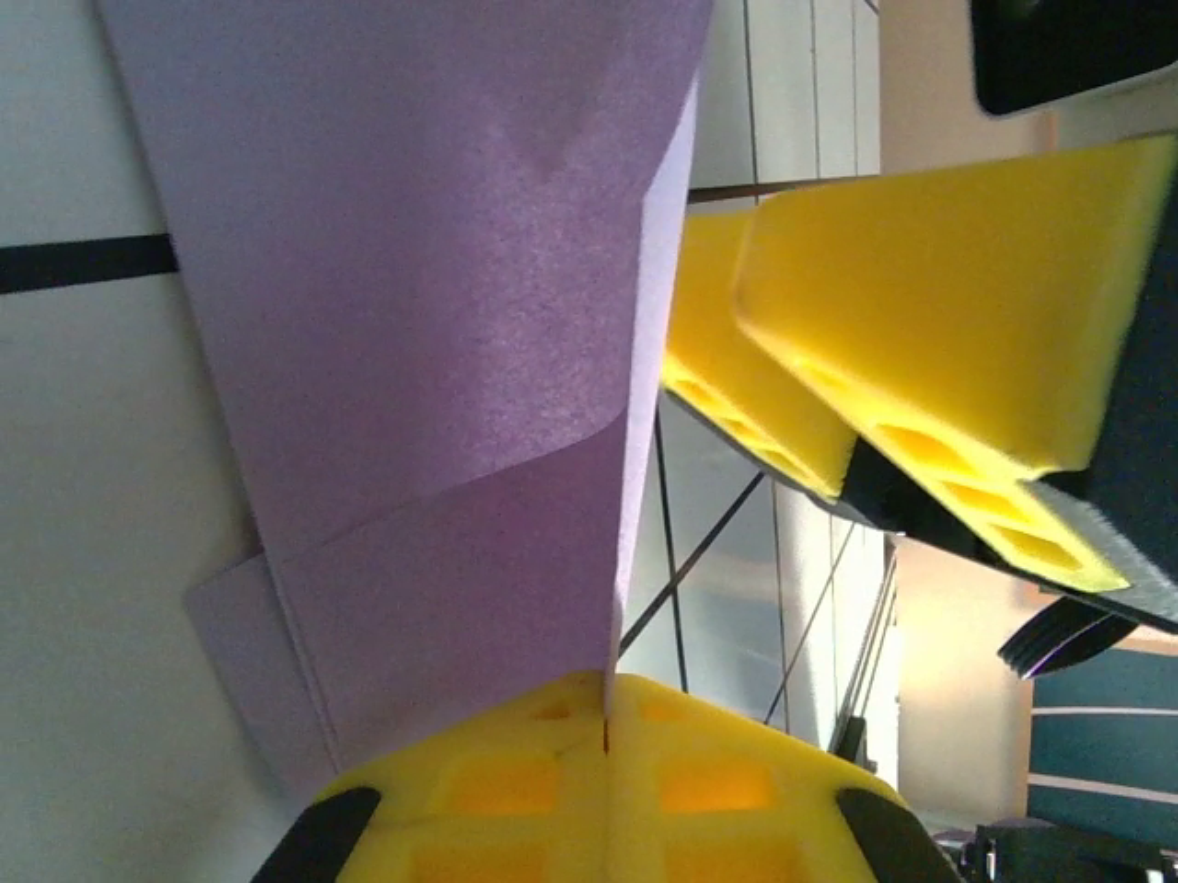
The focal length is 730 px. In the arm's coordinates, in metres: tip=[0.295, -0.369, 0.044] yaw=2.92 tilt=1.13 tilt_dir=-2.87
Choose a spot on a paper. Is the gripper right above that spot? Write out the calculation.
Paper: pixel (442, 348)
Where the gripper would land: (429, 676)
Error right in the image ≈ -0.005 m
Error up in the image ≈ 0.047 m
Image right, in the arm's axes = (cos(yaw), sin(yaw)) = (cos(2.92), sin(2.92)) = (-0.976, 0.220)
Image up, in the arm's axes = (-sin(yaw), cos(yaw)) = (-0.220, -0.976)
Move = error right × image right + error up × image up = -0.005 × (-0.976, 0.220) + 0.047 × (-0.220, -0.976) = (-0.005, -0.047) m
Target = tip + move = (0.295, -0.369) + (-0.005, -0.047) = (0.290, -0.416) m
Distance to move = √((-0.005)² + (-0.047)²) = 0.047 m
Lined up (within 0.02 m)? 0.047 ≥ 0.02, so no
